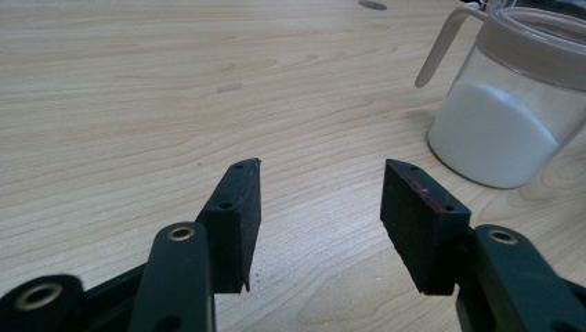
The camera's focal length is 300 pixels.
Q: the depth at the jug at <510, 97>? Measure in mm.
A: 177 mm
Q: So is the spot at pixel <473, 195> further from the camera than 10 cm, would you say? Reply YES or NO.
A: YES
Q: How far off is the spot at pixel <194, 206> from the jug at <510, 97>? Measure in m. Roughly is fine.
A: 0.19 m
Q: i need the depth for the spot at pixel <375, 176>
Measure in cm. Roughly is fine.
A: 19 cm
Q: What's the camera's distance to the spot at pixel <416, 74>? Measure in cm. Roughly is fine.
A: 32 cm
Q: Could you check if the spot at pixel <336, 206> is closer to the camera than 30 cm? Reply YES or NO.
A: YES
